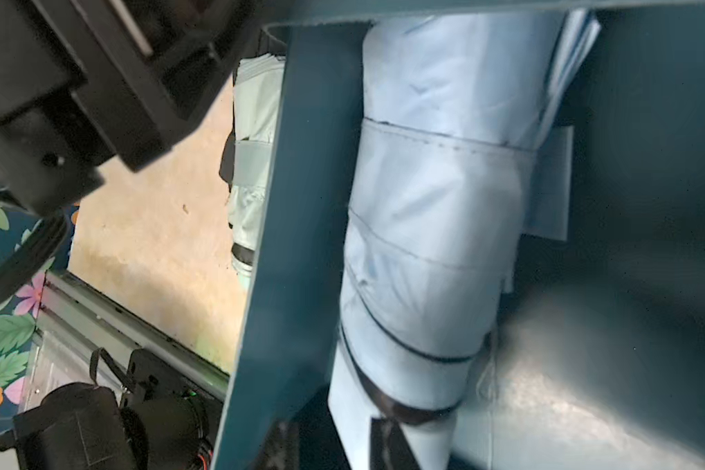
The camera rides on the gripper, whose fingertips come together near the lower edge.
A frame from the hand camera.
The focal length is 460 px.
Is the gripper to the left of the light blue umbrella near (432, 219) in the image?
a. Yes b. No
a
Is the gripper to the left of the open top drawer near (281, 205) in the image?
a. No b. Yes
a
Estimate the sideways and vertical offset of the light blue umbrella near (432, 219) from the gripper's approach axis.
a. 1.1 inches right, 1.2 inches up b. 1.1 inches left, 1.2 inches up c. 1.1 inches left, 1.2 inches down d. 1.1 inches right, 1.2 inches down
a
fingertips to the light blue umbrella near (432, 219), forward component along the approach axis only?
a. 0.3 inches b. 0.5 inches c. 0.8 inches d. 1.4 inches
d
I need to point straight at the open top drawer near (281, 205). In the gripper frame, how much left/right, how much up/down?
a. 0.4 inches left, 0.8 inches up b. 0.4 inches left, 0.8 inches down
a
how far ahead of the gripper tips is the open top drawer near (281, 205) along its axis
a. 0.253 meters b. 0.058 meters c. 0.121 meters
b
